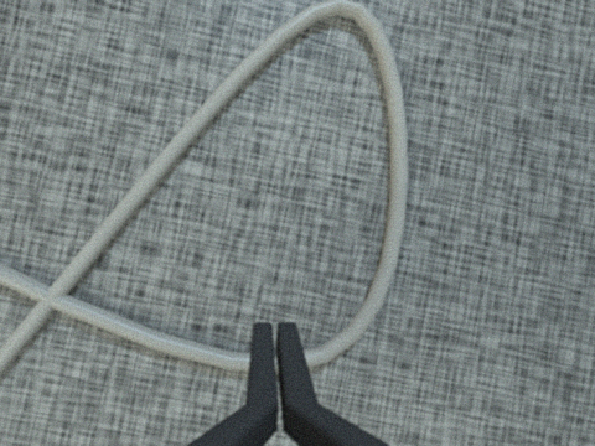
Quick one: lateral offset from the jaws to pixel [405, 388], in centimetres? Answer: Best guess: 5.6 cm to the right.
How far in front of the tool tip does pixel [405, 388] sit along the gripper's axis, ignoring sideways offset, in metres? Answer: 0.028 m ahead.
